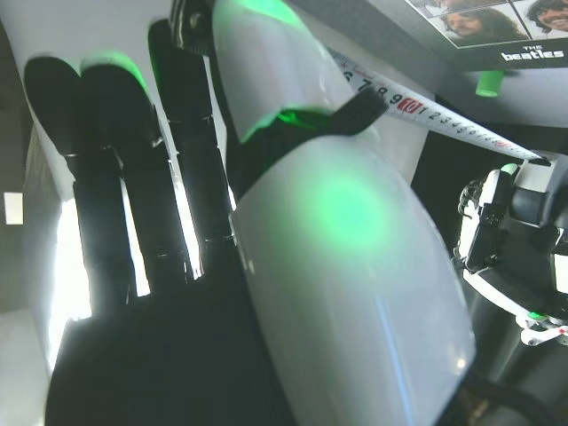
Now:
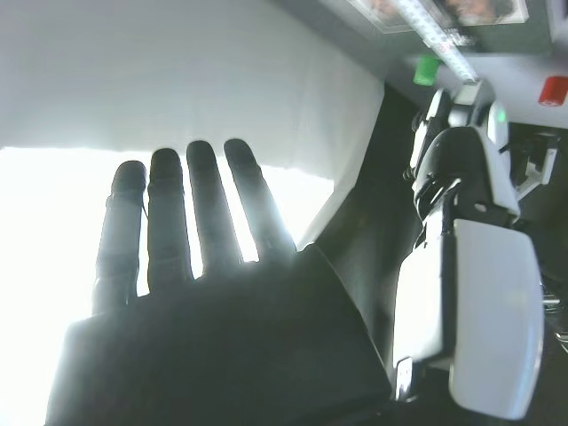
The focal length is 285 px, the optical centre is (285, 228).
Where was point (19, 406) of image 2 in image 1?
out of view
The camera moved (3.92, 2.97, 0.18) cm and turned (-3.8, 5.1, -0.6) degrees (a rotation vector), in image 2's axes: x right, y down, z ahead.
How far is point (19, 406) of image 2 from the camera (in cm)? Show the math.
Same point in image 1: out of view, so can't triangulate
Depth by eye ≈ 39.1 cm
